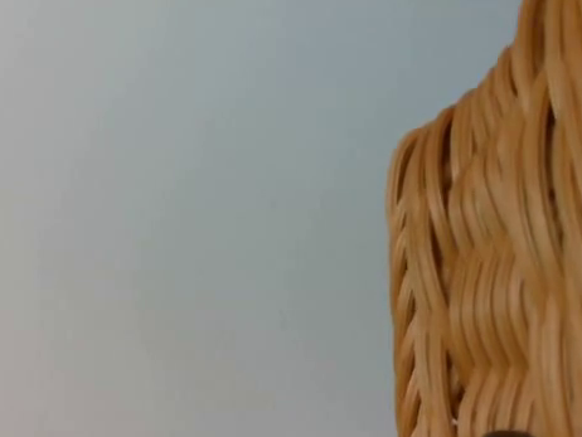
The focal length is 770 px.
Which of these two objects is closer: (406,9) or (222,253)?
(222,253)

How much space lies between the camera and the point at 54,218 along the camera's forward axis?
1.199 ft

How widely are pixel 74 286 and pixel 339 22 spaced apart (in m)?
0.24

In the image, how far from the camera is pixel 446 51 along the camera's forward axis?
512mm

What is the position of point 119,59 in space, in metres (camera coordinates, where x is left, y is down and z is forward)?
(0.091, -0.083, 0.413)

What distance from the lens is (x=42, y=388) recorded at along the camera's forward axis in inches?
13.14

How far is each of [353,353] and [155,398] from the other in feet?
0.35

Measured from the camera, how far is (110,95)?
403 millimetres

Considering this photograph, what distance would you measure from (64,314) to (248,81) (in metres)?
0.17

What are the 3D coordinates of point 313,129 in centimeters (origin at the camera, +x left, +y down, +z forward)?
(-1.3, -5.1, 44.7)

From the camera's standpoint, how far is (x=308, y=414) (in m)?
0.38

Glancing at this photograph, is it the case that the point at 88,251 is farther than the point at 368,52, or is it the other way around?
the point at 368,52

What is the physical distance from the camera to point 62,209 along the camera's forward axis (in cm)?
36.9

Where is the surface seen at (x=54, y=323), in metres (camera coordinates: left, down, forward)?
(0.107, 0.047, 0.347)

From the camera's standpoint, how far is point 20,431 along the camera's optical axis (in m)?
0.32

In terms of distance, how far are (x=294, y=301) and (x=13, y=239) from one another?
0.459 feet

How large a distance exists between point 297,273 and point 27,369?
143mm

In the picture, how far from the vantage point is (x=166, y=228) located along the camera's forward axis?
38.6 cm

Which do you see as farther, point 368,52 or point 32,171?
point 368,52

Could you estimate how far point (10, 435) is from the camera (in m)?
0.32

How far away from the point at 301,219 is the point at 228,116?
0.228 feet
